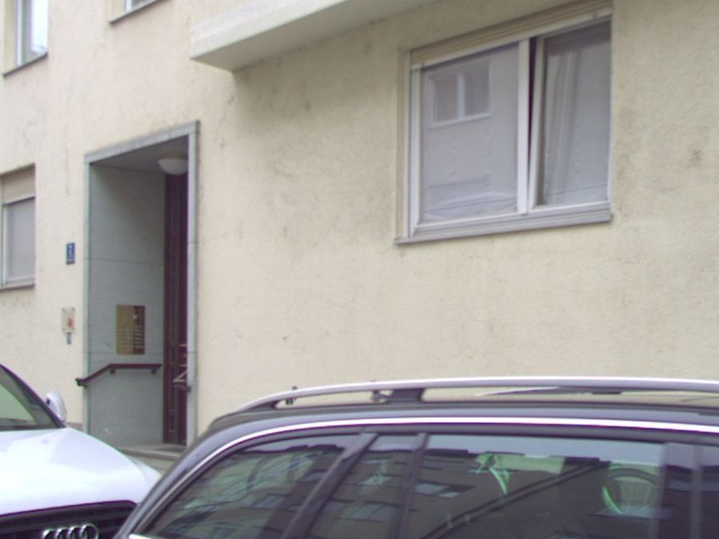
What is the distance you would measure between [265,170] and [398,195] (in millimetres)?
1649

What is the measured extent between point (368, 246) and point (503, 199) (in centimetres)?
123

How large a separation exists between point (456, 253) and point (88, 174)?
5368 millimetres

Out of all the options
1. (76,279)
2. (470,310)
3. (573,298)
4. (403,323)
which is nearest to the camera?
(573,298)

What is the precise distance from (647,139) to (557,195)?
0.85 metres

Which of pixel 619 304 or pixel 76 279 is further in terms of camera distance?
pixel 76 279

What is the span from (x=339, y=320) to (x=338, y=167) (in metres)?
1.29

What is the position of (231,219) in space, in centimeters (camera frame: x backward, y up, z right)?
(-836, 46, -124)

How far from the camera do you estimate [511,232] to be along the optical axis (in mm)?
6158

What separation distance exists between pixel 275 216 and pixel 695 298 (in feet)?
13.0

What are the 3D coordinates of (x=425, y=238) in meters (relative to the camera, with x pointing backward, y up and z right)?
(-6.68, 0.23, 0.52)

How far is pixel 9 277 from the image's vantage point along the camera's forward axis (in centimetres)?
1176

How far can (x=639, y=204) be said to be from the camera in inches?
218

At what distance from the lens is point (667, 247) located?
5414 mm

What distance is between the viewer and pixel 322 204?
7516 millimetres

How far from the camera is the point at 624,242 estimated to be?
5.58m

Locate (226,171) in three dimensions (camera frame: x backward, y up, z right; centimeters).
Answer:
(-843, 92, -129)

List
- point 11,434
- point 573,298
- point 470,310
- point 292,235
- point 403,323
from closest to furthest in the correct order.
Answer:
point 11,434 → point 573,298 → point 470,310 → point 403,323 → point 292,235

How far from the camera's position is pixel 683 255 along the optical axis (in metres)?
5.34

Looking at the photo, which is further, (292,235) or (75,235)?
(75,235)

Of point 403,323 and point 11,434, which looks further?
point 403,323

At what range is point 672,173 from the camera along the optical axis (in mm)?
5417

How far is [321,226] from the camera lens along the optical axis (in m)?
7.52
